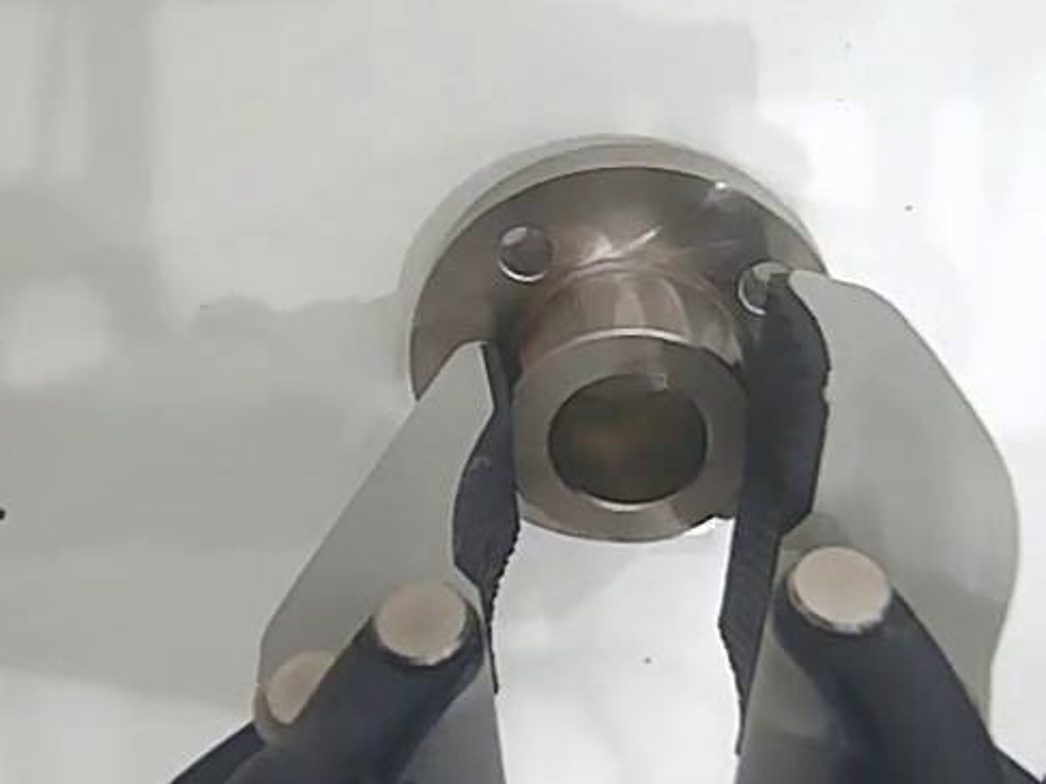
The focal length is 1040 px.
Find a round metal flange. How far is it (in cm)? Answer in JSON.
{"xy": [608, 263], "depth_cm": 12.8}
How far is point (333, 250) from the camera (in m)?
0.135
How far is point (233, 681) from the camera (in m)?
0.175
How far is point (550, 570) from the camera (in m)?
0.163
